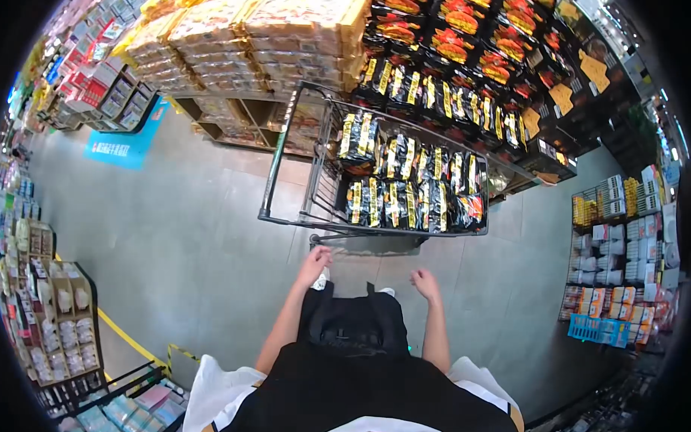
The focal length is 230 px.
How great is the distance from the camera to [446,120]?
2.556 ft

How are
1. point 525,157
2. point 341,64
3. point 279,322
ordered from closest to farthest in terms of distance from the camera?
point 279,322 < point 341,64 < point 525,157

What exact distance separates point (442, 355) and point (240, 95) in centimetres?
120.5

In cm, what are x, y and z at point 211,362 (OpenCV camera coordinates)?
(-22.5, 24.7, 28.4)

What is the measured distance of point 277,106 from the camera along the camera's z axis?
1.10 meters

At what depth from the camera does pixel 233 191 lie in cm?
147.8

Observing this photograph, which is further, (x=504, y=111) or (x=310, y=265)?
(x=504, y=111)

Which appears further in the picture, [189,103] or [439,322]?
[189,103]

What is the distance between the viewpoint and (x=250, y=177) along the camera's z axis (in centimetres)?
152.1

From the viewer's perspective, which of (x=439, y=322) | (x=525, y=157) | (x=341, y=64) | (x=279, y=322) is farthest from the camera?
(x=525, y=157)

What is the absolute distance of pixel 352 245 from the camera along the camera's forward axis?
1.50m

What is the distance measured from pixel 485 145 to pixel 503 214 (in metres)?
1.05

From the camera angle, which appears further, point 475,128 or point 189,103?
point 189,103

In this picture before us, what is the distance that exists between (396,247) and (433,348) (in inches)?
41.28

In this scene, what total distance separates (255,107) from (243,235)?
2.703ft

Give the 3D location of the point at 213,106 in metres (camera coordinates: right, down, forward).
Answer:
(-0.721, -0.608, 1.021)

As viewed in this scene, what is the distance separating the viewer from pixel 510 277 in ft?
4.72

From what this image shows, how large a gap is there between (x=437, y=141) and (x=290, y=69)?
2.166 ft

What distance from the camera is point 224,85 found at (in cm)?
79.7

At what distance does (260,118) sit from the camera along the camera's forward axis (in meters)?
1.09

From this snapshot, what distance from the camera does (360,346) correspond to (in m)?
0.35

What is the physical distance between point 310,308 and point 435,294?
12.98 inches

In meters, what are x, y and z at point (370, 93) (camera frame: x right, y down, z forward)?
(0.093, -0.442, 0.752)
